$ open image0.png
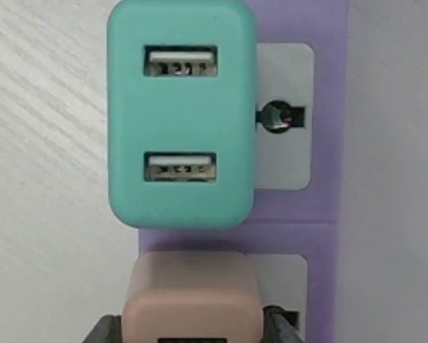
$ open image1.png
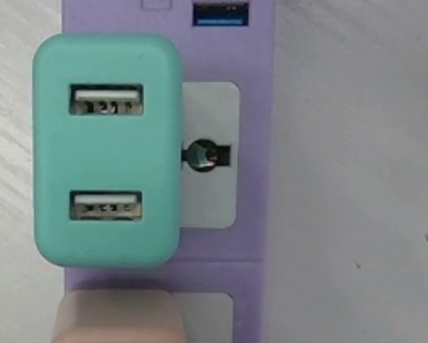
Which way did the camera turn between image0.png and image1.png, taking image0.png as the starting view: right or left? right
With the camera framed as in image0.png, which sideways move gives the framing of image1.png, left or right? right
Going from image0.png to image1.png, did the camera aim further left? no
